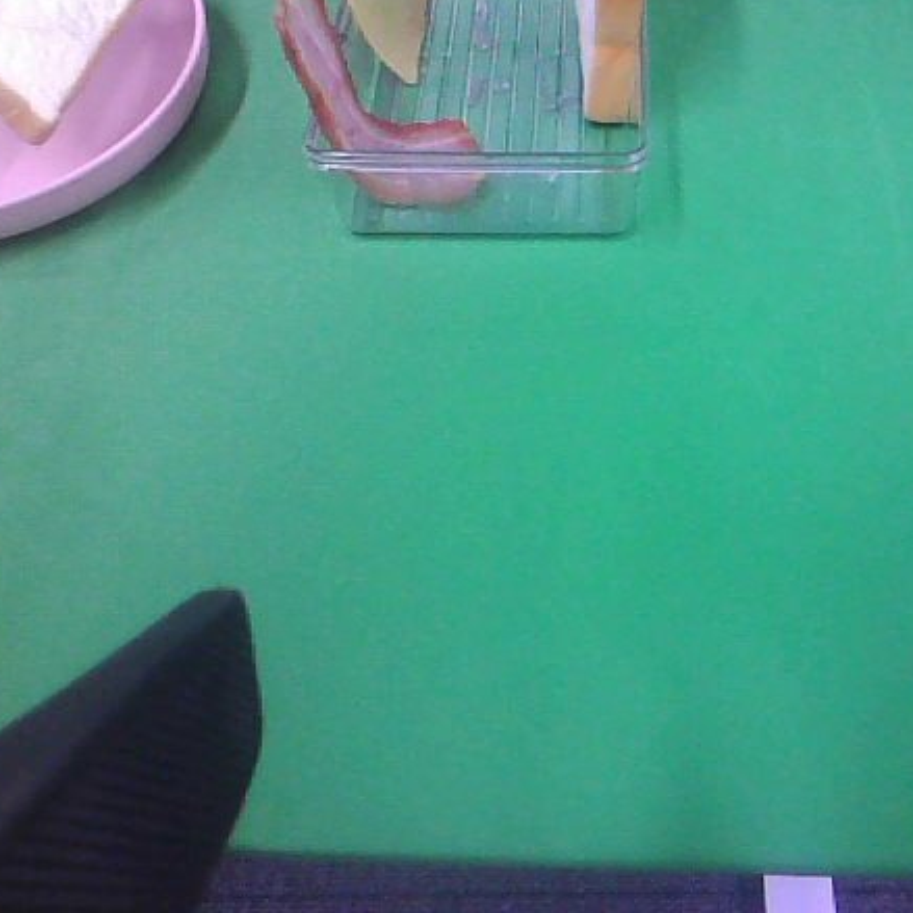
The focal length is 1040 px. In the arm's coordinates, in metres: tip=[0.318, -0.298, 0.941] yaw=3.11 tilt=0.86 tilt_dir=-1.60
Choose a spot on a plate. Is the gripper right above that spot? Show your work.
Plate: pixel (3, 186)
Where the gripper would land: (584, 828)
Error right in the picture ~ -0.247 m
Error up in the picture ~ 0.255 m
Picture right, in the arm's axes = (cos(yaw), sin(yaw)) = (cos(3.11), sin(3.11)) = (-1.000, 0.032)
Picture up, in the arm's axes = (-sin(yaw), cos(yaw)) = (-0.032, -1.000)
Move = error right * picture right + error up * picture up = -0.247 * (-1.000, 0.032) + 0.255 * (-0.032, -1.000) = (0.239, -0.263) m
Target = tip + move = (0.318, -0.298) + (0.239, -0.263) = (0.557, -0.561) m
Distance to move = sqrt(0.239**2 + (-0.263)**2) = 0.355 m
Lined up (within 0.02 m)? 0.355 >= 0.02, so no
